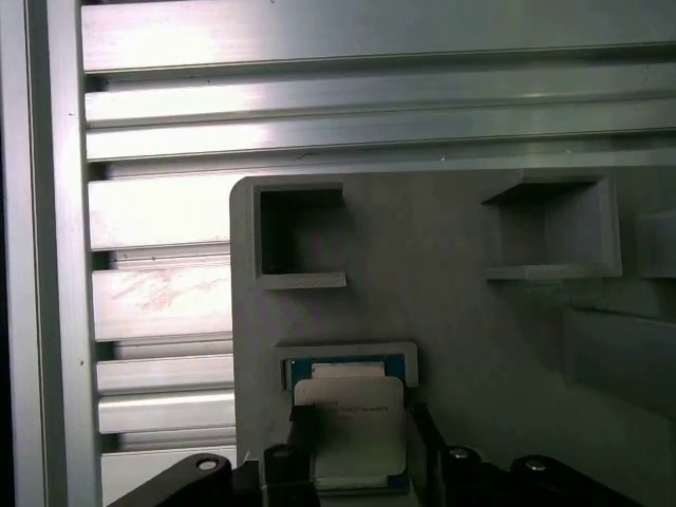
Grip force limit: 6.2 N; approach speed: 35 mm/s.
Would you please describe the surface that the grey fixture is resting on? It is resting on a shiny, silver-coloured metal surface with long grooves.
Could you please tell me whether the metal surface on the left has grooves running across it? Yes, it does.
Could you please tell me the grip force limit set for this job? The grip force limit is 6.2 N.
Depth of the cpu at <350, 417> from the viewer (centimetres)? 15.6
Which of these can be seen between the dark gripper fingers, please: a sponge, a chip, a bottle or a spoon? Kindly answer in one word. Chip
